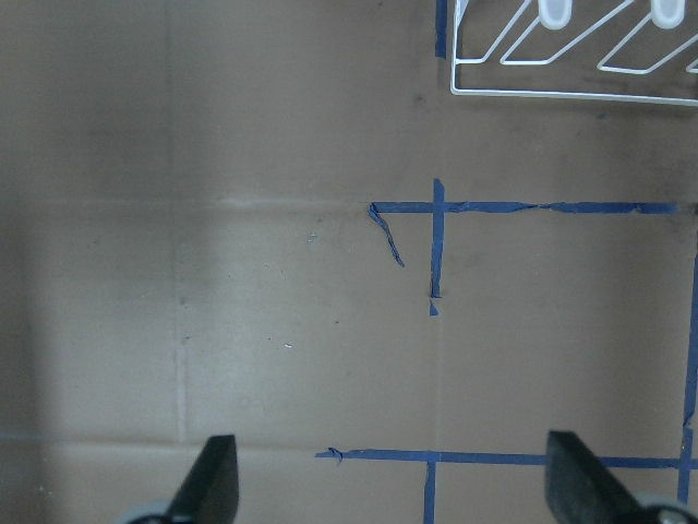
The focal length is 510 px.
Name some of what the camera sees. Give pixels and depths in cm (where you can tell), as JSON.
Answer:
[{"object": "white wire rack", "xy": [555, 12]}, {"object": "brown paper table", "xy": [219, 218], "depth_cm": 48.2}]

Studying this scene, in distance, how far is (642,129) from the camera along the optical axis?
0.45 m

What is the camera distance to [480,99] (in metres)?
0.46

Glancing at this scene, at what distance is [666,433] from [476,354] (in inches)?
7.66

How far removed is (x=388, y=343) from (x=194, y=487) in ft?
1.23

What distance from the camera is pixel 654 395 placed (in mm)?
473

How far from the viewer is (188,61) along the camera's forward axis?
47.1 centimetres

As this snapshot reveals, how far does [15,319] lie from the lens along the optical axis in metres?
0.50

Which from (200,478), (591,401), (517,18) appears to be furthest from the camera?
(591,401)

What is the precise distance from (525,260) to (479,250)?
0.141 feet

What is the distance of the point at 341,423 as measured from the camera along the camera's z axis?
1.618 ft

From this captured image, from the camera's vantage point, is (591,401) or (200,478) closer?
(200,478)

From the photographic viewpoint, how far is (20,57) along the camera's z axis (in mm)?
480

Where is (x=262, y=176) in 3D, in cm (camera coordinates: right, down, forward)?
(-8.4, -8.0, 47.6)

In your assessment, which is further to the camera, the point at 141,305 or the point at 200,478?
the point at 141,305

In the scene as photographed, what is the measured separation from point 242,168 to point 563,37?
0.31m

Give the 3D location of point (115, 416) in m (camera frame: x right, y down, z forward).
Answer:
(-0.236, 0.154, 0.507)

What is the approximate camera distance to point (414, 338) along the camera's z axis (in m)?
0.48
